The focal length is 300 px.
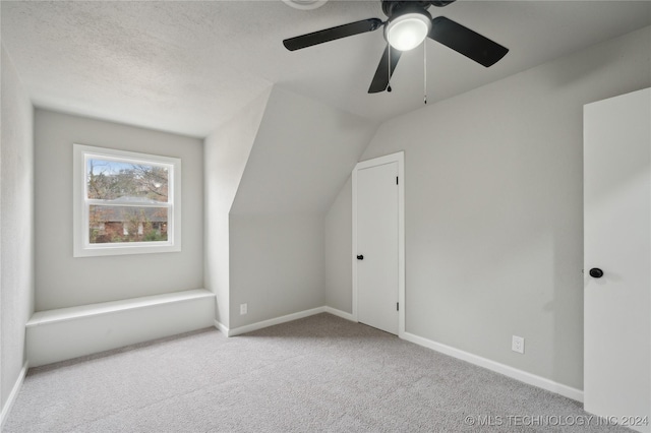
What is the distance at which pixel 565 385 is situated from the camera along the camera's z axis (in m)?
2.18

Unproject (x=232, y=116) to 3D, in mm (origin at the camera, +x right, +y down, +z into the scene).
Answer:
(-1025, -1104, 3336)

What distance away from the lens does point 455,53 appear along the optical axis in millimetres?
2139

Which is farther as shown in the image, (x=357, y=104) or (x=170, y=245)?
(x=170, y=245)

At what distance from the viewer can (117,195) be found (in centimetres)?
359

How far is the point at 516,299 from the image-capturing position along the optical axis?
2445 millimetres

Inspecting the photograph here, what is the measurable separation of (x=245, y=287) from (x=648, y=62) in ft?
12.6

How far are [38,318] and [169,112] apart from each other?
7.61ft

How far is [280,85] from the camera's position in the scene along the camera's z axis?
8.72ft

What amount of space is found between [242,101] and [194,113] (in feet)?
2.12

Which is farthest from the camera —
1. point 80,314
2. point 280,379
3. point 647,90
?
point 80,314

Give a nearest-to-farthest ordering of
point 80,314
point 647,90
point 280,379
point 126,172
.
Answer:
point 647,90 < point 280,379 < point 80,314 < point 126,172

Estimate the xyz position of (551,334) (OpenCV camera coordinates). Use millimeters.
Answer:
(1683, 881, 2252)

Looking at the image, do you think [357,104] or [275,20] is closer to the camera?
[275,20]

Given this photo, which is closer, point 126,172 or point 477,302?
point 477,302

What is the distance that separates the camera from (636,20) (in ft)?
6.05

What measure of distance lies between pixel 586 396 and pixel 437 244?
1.48m

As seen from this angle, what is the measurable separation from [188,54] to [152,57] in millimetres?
273

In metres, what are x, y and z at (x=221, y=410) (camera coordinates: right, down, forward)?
(-0.71, 1.32, 2.06)

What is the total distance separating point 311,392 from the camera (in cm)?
226

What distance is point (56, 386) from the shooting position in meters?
2.36

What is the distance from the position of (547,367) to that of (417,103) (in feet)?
8.19

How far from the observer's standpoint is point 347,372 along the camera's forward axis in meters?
2.56
